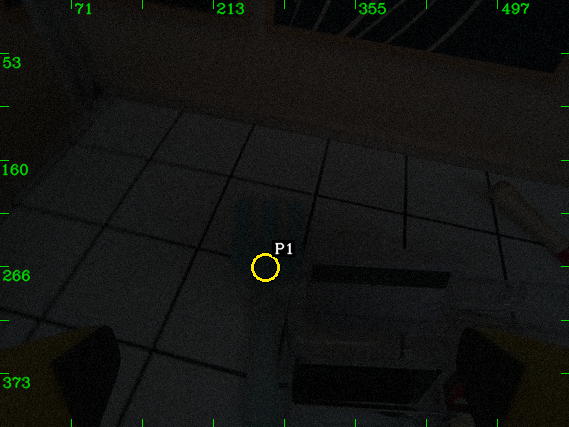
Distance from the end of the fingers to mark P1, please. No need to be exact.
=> approximately 21 cm
